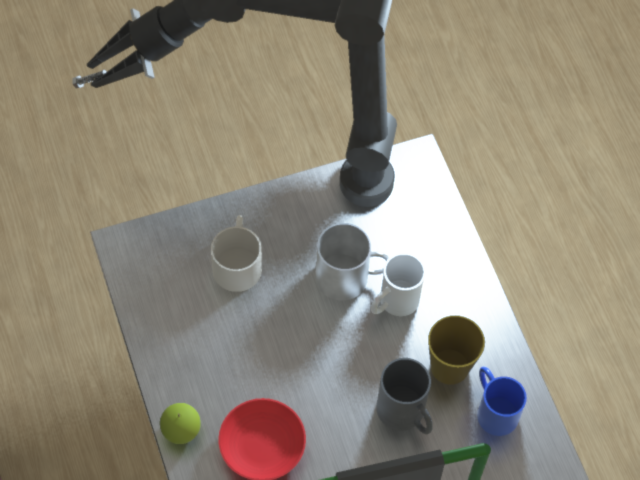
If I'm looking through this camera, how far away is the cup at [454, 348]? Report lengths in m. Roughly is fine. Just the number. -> 2.5
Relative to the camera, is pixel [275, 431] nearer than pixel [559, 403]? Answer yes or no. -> yes
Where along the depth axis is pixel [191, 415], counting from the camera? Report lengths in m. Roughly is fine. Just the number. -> 2.3
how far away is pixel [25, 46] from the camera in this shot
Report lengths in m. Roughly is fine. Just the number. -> 3.6
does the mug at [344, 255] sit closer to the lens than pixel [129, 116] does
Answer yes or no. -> yes
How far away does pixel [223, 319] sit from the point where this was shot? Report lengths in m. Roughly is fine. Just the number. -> 2.5
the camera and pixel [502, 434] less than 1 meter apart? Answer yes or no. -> no
